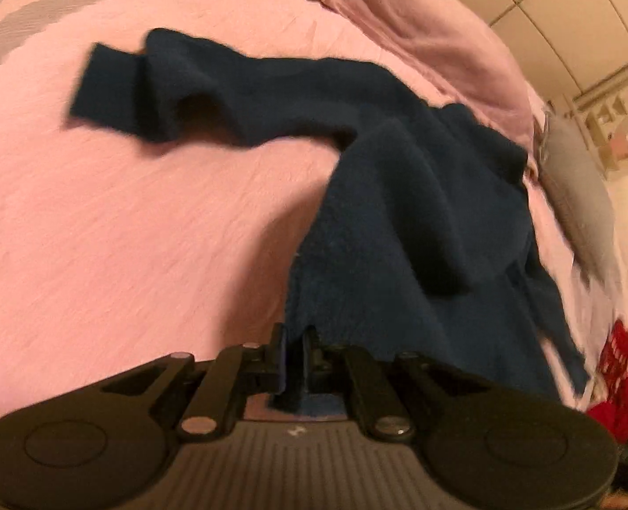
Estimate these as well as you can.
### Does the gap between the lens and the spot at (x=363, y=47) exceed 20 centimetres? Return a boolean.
true

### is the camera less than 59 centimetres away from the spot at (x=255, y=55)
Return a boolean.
true

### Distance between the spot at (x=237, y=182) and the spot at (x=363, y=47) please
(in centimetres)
33.2 centimetres

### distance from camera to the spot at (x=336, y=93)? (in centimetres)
32.5 centimetres

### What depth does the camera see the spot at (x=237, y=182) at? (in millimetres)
251 millimetres

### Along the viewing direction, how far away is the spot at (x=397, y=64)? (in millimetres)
455 millimetres

